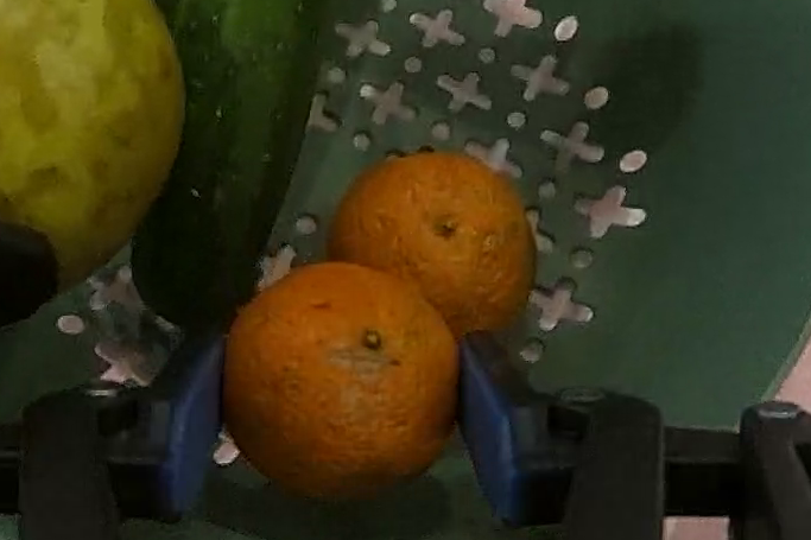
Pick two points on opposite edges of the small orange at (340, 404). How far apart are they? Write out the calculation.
True span: about 3.7 cm
Opposite edges: (340, 264), (340, 497)
Span in pixels = 497 - 264 = 233 px
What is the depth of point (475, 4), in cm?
24.0
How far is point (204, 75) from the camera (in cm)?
17.7
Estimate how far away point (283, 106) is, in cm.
18.3
